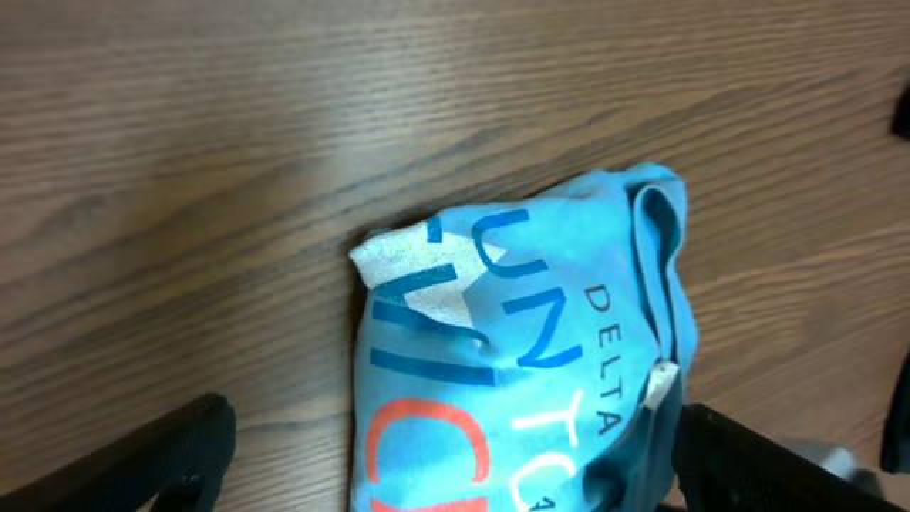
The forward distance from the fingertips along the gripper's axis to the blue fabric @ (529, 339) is 0.086 metres.
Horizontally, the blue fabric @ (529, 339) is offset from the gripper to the right.
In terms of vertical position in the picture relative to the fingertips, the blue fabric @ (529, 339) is further up.
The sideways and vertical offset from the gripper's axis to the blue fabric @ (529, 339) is 0.031 metres to the right and 0.043 metres down.
